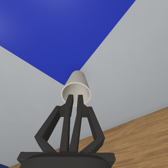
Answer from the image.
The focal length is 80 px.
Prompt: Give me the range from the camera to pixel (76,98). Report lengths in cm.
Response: about 24.5 cm

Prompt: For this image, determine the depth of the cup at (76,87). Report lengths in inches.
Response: about 11.3 in

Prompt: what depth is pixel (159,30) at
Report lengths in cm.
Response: about 24.3 cm

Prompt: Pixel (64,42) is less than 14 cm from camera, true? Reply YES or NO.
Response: NO

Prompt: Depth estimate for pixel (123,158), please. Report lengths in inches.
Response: about 13.4 in

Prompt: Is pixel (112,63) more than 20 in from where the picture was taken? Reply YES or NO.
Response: NO

